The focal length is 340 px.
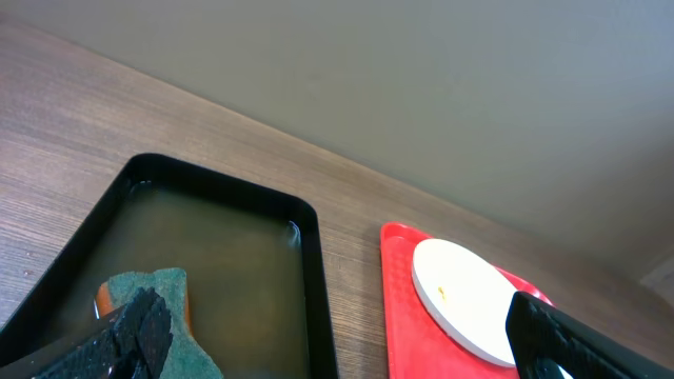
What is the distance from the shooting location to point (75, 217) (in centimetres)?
27.5

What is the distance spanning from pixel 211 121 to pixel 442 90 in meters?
0.379

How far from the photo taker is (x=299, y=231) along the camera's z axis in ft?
1.230

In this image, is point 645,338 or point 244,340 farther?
point 645,338

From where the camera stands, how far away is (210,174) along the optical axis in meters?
0.340

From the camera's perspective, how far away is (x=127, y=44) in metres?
0.509

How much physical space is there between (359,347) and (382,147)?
397mm

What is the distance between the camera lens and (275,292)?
304 millimetres

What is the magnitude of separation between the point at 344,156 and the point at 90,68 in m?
0.406

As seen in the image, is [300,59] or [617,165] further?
[617,165]

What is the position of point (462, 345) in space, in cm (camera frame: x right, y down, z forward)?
(13.2, 16.4, 35.7)

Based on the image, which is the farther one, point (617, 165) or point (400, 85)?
point (617, 165)

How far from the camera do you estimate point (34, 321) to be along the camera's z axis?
195 millimetres

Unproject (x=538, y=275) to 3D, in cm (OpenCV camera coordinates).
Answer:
(35.9, 15.3, 60.4)

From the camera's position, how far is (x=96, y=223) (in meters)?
0.257

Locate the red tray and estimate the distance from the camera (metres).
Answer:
(405,315), 0.359 metres

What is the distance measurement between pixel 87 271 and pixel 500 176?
0.674 metres

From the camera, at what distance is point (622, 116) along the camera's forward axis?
632mm
